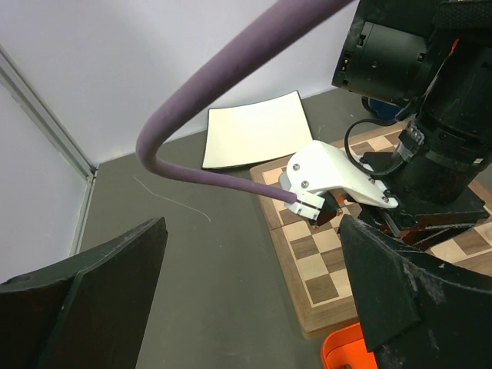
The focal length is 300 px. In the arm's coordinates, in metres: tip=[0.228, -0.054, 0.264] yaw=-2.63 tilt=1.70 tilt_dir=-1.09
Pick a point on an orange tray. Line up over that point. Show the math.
Orange tray: pixel (344, 347)
Going straight down, the gripper lands: below the image
Offset right in the image: about 0.044 m
Offset up in the image: about 0.021 m
Image right, in the arm's axes = (cos(yaw), sin(yaw)) = (cos(-2.63), sin(-2.63)) = (-0.872, -0.490)
Image up, in the arm's axes = (-sin(yaw), cos(yaw)) = (0.490, -0.872)
Move = offset right * image right + offset up * image up = 0.044 * (-0.872, -0.490) + 0.021 * (0.490, -0.872) = (-0.028, -0.040) m
Target = tip + move = (0.228, -0.054) + (-0.028, -0.040) = (0.200, -0.094) m
Length of the move = sqrt((-0.028)^2 + (-0.040)^2) = 0.049 m
Lined up before the move (within 0.02 m)? 0.049 >= 0.02, so no
